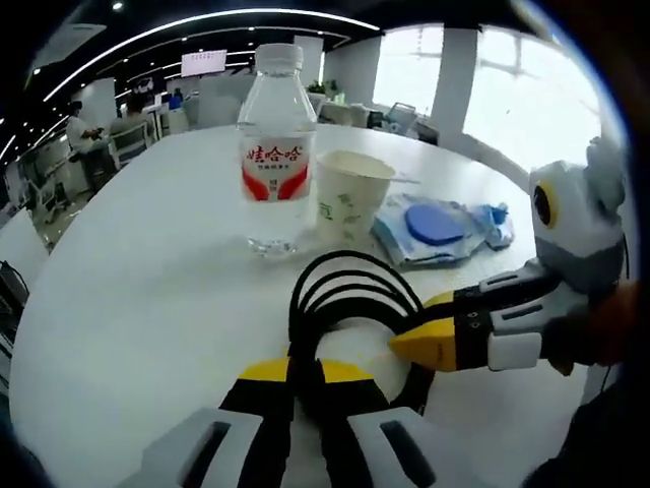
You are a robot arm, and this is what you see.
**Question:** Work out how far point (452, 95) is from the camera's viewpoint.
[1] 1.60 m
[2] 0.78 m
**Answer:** [1]

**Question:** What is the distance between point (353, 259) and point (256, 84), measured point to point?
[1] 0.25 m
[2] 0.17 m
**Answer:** [2]

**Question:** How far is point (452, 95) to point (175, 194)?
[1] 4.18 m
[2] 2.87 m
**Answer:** [2]

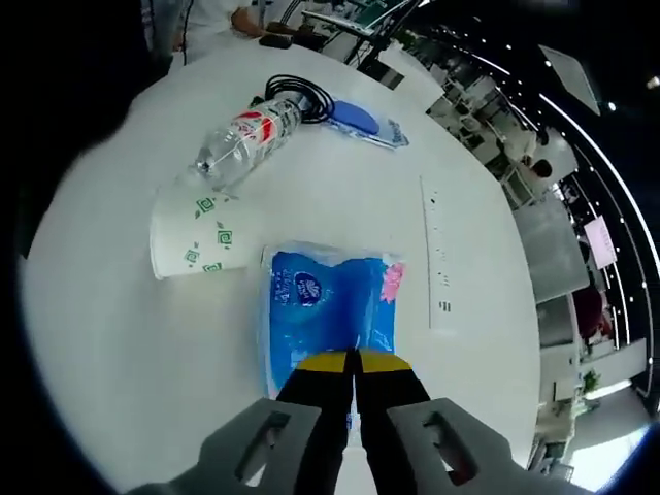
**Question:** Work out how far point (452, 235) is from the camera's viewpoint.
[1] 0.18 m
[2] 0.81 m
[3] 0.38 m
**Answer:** [3]

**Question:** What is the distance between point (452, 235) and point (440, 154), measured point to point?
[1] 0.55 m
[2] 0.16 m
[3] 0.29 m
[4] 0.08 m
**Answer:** [3]

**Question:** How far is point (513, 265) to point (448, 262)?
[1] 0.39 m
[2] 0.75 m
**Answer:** [1]

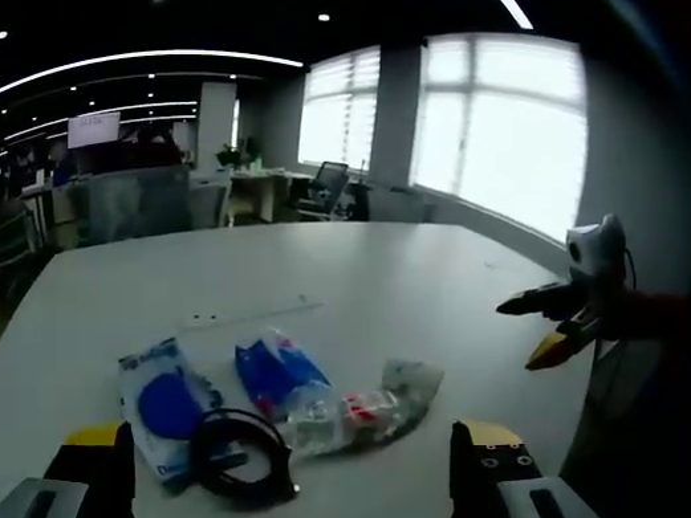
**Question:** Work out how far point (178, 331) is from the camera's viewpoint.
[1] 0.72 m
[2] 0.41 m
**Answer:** [2]

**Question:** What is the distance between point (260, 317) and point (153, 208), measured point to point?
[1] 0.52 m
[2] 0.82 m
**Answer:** [2]

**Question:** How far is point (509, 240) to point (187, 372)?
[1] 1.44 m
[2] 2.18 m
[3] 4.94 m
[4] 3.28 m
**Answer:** [2]

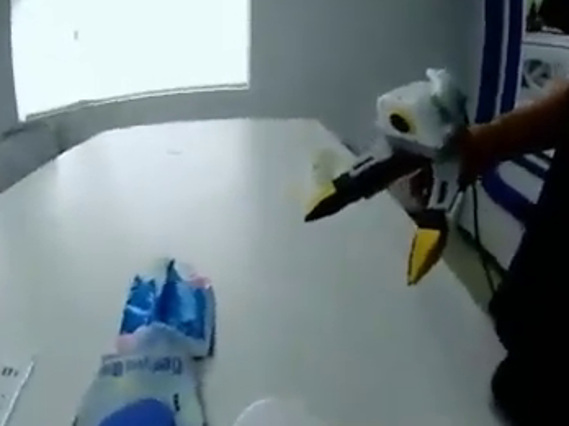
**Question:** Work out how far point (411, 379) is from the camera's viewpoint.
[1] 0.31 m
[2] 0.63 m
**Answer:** [1]

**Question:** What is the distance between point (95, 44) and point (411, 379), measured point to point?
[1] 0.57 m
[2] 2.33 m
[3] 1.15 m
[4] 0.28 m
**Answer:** [2]

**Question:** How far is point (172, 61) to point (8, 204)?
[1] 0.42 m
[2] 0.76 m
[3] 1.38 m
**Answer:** [3]

